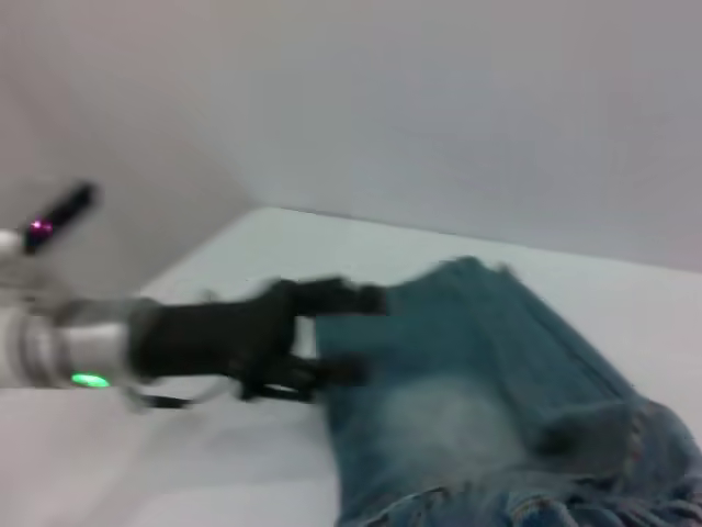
hey which is further back, the point at (303, 142) or the point at (484, 255) Answer: point at (303, 142)
So how far away from us is the point at (541, 141) in this picture? Use m. Answer: 0.494
Which is nearest the camera out of the point at (504, 342) and the point at (634, 82)? Answer: point at (634, 82)
